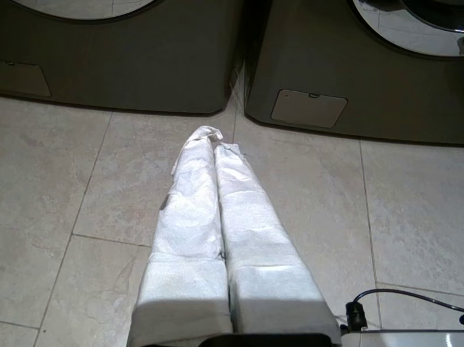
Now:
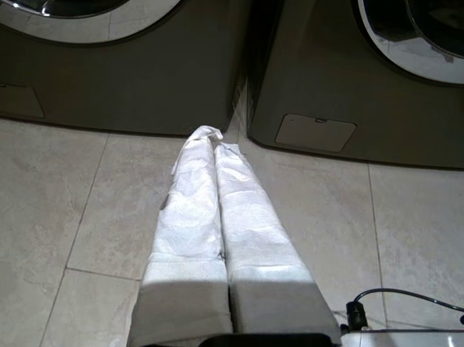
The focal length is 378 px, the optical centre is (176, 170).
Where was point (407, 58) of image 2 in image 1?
[394, 32]
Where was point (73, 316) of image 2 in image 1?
[79, 278]
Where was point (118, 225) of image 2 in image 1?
[121, 195]
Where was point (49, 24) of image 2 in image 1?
[58, 1]
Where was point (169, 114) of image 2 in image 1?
[170, 92]
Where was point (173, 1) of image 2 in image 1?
out of view
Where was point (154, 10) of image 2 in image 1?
out of view
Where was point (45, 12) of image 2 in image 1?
out of view
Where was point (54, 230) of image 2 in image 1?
[60, 200]
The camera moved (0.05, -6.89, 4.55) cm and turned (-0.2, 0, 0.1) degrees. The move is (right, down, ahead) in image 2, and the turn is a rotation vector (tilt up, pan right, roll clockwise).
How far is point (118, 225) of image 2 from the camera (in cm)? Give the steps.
In image 1: (121, 195)
Lens distortion: small
With the camera's turn undone = (121, 195) rotated by (0.2, 0, -0.1) degrees = (121, 194)
Disparity in y = 194 - 225 = -31 px
Pixels from centre = 194 - 170 = 24 px
Depth = (focal length * move down - pixels from centre * move ahead) / disparity = (378 * (-6.89) - 24 * 4.55) / (-31) = (-2604.42 - 109.2) / (-31) = -2713.62 / (-31) = 87.5 cm
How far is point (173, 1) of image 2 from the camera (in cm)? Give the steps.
In image 1: out of view, so can't triangulate
Estimated depth ≈ 65.2 cm
